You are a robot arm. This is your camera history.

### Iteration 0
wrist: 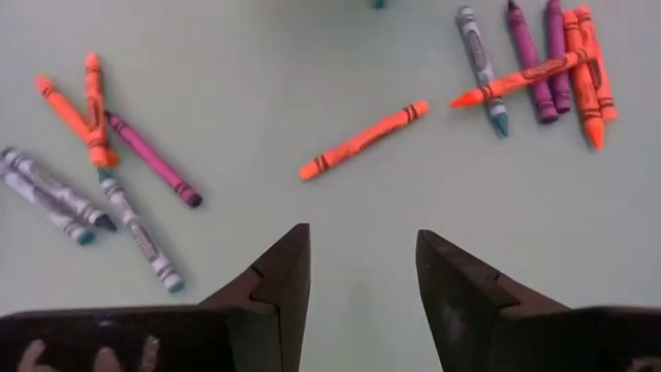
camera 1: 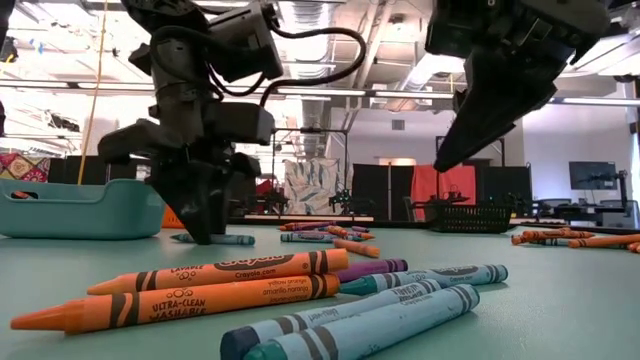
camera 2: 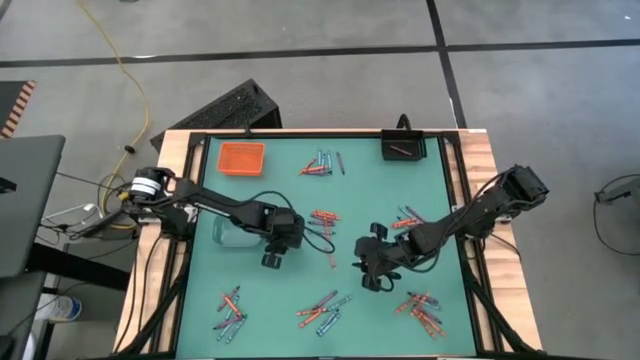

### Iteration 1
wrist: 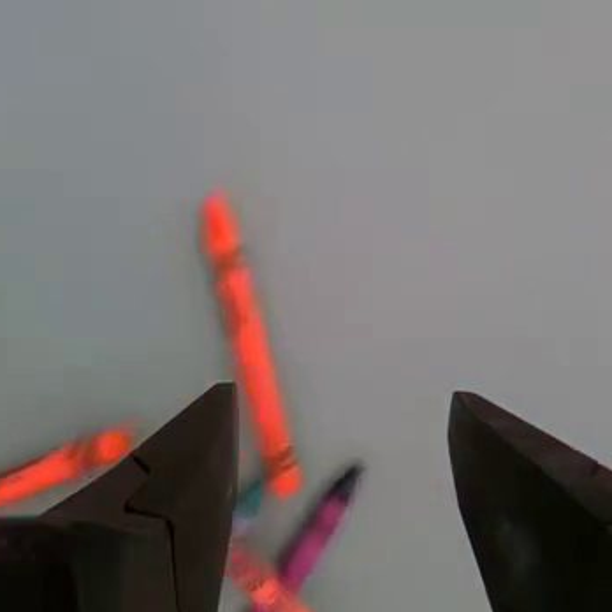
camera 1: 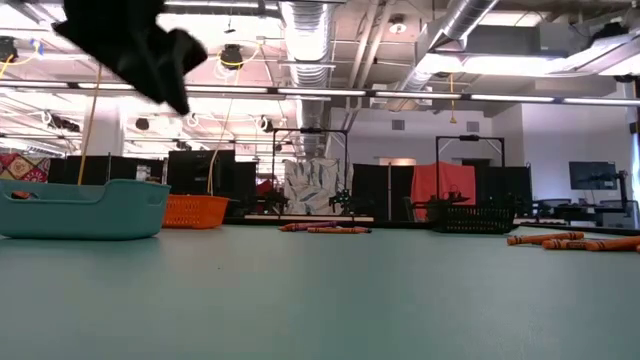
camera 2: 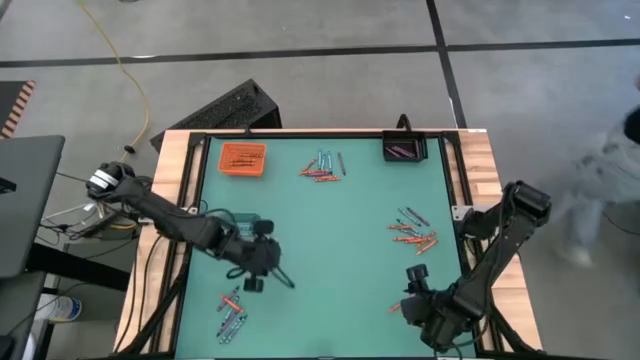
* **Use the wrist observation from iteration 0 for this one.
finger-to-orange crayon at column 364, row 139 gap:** 9.9 centimeters
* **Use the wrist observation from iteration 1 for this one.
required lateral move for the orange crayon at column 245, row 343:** left
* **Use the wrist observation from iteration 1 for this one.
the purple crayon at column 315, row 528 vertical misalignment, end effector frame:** down by 6.1 centimeters
